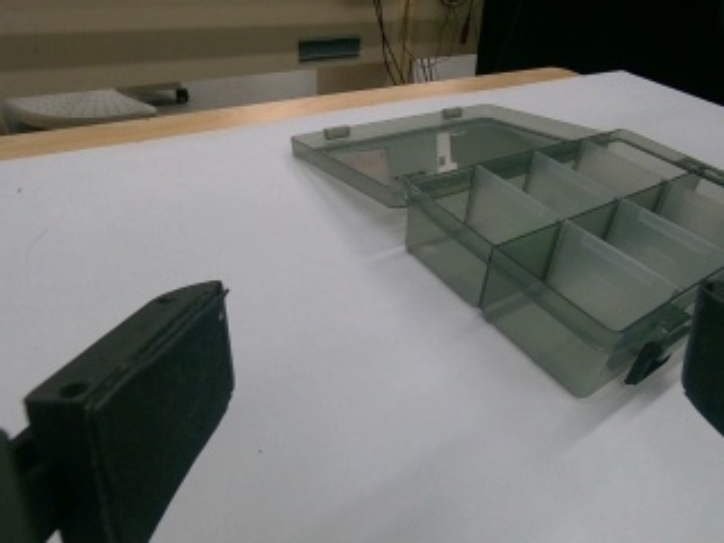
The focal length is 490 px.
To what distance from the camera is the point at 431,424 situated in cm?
18.5

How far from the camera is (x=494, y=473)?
0.557 feet

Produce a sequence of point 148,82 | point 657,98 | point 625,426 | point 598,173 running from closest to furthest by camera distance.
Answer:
point 625,426 < point 598,173 < point 657,98 < point 148,82

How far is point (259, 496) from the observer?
16.2 cm

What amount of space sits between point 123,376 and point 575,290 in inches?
8.25

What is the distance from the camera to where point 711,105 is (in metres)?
0.51

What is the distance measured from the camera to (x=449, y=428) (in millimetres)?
184

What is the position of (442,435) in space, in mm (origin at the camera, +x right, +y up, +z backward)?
(30, -61, -181)

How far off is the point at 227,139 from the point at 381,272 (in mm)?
191

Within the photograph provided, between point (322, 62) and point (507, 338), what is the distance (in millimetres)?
1398

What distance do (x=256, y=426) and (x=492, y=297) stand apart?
114 millimetres

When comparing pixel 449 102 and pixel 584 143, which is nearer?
pixel 584 143

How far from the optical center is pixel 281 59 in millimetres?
1401

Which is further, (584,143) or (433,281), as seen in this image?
(584,143)

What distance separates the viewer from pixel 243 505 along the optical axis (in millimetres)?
160

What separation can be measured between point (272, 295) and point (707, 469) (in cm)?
19.5

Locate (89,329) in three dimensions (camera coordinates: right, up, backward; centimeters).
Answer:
(-11.5, -2.5, -21.9)

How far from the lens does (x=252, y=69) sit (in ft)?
4.55

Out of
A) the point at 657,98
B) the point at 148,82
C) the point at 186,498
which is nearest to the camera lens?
the point at 186,498

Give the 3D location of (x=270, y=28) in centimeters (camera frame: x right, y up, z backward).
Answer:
(-24.2, 65.2, -133.8)

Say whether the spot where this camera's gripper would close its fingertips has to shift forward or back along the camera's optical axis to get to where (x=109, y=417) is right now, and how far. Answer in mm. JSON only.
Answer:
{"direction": "back", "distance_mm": 49}

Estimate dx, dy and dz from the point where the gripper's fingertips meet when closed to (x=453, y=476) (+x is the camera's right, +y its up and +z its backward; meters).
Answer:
(0.012, -0.064, -0.057)

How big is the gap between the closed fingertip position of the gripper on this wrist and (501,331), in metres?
0.12

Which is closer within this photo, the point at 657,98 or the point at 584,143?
the point at 584,143

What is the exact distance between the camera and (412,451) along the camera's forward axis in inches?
6.94

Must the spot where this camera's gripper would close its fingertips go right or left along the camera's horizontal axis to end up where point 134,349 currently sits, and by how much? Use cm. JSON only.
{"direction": "left", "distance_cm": 5.1}

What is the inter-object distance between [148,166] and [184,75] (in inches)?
44.77
